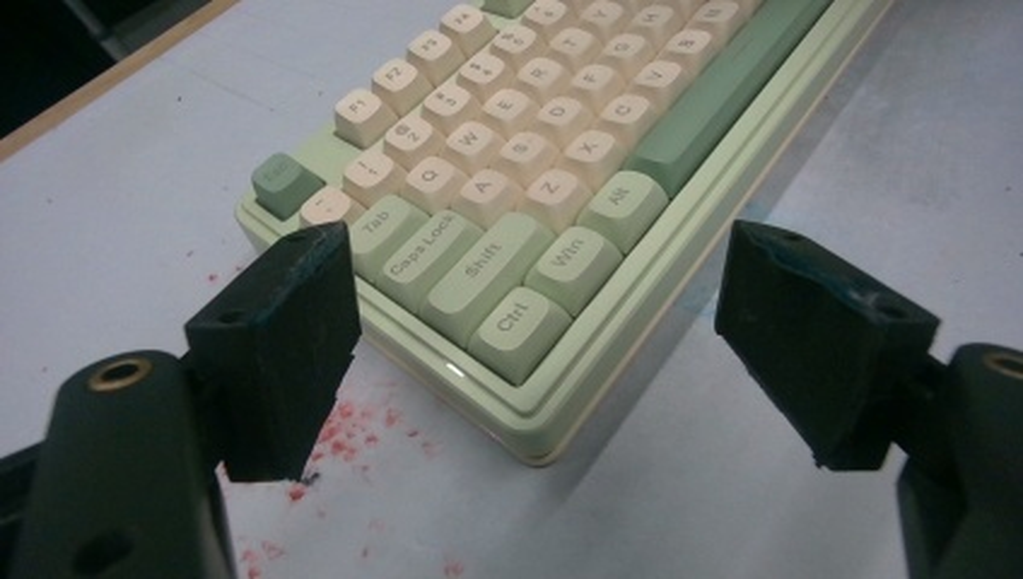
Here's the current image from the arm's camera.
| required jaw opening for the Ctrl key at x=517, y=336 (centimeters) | 1.7 |
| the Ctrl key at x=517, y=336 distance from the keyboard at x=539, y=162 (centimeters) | 6.1 |
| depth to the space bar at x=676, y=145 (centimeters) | 15.1 |
